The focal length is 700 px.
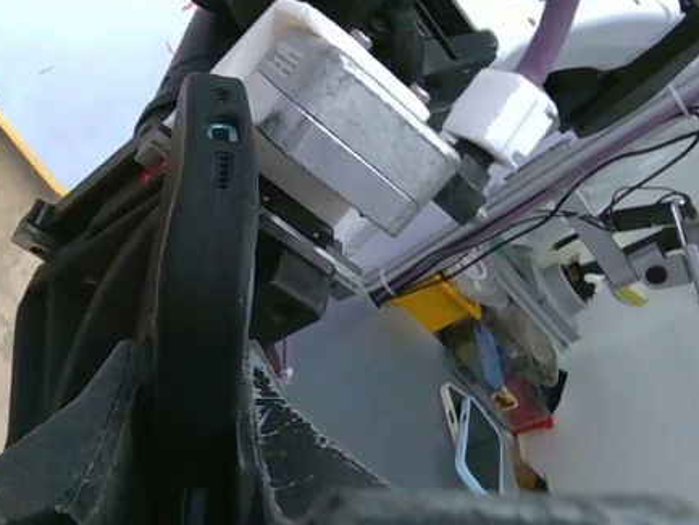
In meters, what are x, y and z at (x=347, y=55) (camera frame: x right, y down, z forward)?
(-0.001, -0.042, 0.142)

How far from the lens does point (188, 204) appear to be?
9.2 cm

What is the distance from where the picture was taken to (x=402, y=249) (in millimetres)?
919

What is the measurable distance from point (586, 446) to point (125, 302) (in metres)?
3.110

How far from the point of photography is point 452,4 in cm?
31.8

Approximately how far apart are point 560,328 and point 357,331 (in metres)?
0.856

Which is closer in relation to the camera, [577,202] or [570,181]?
[570,181]

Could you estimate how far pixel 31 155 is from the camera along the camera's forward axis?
20.34 inches

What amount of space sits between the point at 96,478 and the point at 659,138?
81.7 centimetres

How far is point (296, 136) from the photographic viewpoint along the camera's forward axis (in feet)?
0.466

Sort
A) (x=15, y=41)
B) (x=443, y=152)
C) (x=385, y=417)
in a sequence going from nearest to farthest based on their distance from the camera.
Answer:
1. (x=443, y=152)
2. (x=15, y=41)
3. (x=385, y=417)

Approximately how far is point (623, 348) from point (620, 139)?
2623mm

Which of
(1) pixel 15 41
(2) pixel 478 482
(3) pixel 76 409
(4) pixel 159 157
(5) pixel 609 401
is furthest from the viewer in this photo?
(5) pixel 609 401

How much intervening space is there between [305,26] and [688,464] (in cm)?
306.4

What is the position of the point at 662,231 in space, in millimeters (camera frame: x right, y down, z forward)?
(379, -39, 925)

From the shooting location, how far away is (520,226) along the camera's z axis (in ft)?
2.972

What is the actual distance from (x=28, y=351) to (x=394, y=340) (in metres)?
0.746

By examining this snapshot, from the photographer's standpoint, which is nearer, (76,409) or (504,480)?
(76,409)

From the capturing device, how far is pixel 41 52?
51.8 cm

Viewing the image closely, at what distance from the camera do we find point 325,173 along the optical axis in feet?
0.479

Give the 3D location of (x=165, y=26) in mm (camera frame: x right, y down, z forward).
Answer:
(-151, -194, 547)

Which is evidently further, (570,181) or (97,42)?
(570,181)

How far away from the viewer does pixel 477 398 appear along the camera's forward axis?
1071mm
